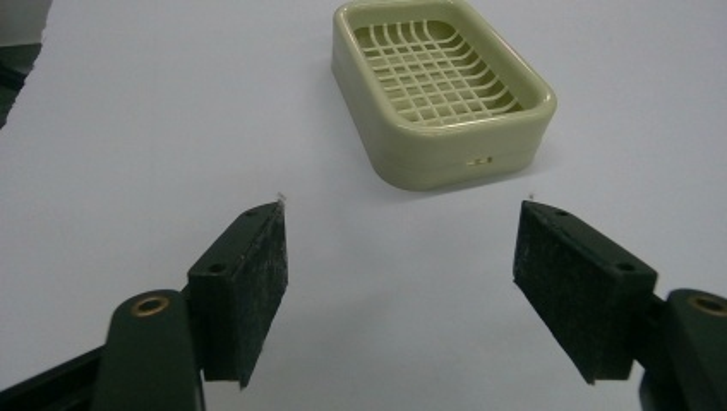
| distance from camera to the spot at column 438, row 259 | 152 millimetres. |
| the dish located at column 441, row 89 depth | 201 millimetres. |
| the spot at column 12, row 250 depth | 146 millimetres. |
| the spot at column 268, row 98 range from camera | 211 millimetres. |
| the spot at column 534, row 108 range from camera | 163 millimetres. |
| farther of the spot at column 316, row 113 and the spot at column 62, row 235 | The spot at column 316, row 113. |
